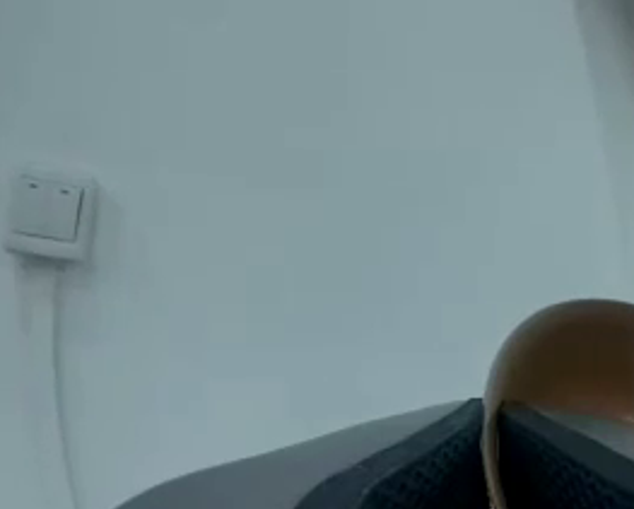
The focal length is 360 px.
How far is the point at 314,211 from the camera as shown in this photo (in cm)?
49.3

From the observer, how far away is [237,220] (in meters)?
0.461

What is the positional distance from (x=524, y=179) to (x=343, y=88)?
418 millimetres

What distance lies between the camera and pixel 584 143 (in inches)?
29.09

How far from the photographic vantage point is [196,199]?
444 mm

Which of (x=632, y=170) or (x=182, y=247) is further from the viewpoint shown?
(x=632, y=170)

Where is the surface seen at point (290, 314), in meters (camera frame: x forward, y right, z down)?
(0.487, -0.035, 0.076)

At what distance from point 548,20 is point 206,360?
99.9 cm

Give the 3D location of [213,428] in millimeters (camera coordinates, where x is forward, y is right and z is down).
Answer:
(455, -134, 205)

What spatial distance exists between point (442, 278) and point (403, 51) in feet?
1.237

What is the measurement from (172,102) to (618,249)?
3.739ft

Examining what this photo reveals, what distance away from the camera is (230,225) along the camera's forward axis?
0.458 metres

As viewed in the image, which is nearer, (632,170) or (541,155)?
(541,155)

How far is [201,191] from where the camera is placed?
445 mm

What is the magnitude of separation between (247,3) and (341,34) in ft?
0.448

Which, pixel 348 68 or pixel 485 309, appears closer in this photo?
pixel 348 68

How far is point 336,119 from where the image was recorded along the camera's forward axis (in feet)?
1.626

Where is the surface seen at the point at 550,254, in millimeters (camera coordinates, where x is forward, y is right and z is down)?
(687, 503, 8)

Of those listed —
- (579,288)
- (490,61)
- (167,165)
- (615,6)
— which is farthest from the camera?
(615,6)

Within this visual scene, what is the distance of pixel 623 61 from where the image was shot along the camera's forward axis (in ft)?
2.802

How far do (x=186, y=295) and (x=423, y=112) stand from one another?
424mm

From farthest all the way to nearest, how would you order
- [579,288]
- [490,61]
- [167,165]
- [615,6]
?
[615,6] → [579,288] → [490,61] → [167,165]

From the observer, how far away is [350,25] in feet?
1.611
